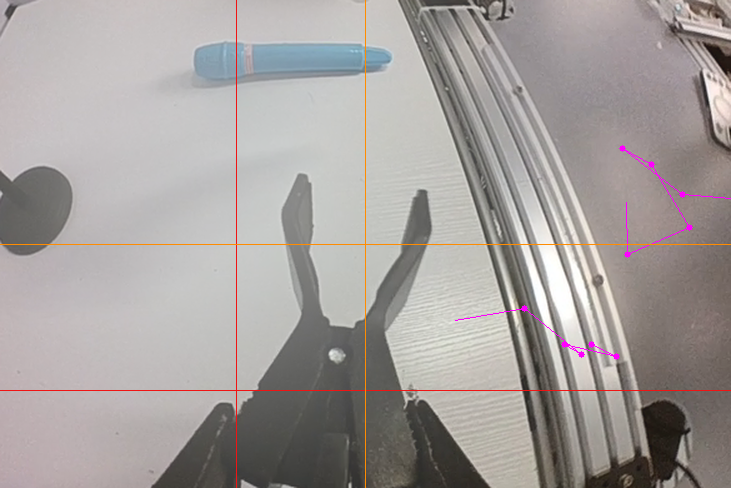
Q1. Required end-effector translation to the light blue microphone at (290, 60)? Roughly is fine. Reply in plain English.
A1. Should be 4 centimetres to the left, 4 centimetres up and 44 centimetres forward.

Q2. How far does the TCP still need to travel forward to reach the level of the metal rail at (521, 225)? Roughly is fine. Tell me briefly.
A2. 28 centimetres or so.

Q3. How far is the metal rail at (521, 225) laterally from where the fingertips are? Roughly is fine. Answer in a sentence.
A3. That's 20 centimetres to the right.

